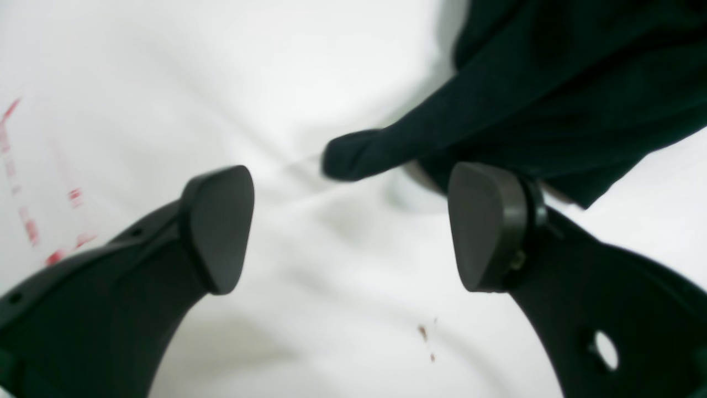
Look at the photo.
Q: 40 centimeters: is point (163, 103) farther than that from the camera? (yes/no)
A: No
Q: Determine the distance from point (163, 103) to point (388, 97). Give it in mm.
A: 172 millimeters
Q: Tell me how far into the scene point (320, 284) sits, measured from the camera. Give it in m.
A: 0.205 meters
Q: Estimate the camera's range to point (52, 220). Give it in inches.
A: 11.0 inches
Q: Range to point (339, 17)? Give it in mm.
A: 180 millimeters
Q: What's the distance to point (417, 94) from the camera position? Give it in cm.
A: 17.3 centimeters
